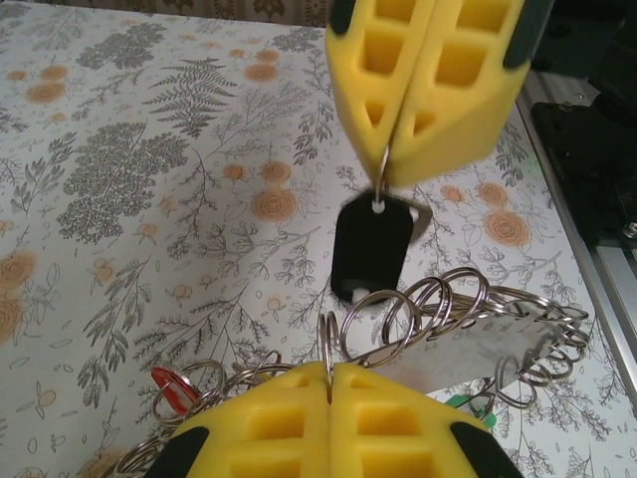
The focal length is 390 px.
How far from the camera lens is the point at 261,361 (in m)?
0.254

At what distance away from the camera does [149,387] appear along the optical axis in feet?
0.789

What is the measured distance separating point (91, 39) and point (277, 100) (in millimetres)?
280

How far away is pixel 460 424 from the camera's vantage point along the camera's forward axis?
64 mm

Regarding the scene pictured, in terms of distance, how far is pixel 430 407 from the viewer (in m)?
0.069

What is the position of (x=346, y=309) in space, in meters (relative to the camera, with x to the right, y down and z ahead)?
(0.018, 0.050, 0.280)

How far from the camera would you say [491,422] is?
0.234m

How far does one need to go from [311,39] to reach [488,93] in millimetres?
503

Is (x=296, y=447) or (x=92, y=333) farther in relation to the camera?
(x=92, y=333)

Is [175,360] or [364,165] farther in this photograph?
[175,360]

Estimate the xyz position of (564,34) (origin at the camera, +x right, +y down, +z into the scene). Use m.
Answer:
(0.081, -0.068, 0.128)

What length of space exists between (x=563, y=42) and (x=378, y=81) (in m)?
0.081

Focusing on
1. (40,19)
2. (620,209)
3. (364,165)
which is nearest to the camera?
(364,165)

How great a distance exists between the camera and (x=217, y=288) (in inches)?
11.26

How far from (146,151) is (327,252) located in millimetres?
208

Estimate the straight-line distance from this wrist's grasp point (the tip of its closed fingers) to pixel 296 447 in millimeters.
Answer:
35

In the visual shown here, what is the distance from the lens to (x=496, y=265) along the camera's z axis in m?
0.310

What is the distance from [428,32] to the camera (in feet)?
0.304

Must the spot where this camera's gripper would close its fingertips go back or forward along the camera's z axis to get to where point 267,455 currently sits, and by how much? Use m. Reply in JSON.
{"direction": "back", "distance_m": 0.035}

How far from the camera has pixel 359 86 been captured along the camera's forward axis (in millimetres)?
97

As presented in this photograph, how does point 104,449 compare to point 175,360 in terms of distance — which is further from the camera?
point 175,360

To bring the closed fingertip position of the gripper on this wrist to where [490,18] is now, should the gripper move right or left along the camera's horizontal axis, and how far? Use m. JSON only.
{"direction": "right", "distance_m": 0.039}

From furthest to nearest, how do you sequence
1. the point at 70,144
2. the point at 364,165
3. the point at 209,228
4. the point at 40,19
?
1. the point at 40,19
2. the point at 70,144
3. the point at 209,228
4. the point at 364,165

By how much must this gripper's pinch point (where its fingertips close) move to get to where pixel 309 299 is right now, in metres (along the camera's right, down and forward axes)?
(-0.011, 0.009, 0.190)

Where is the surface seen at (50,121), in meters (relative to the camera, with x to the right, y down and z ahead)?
(-0.279, -0.121, 0.395)

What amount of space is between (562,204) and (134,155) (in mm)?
405

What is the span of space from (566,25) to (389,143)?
0.272 feet
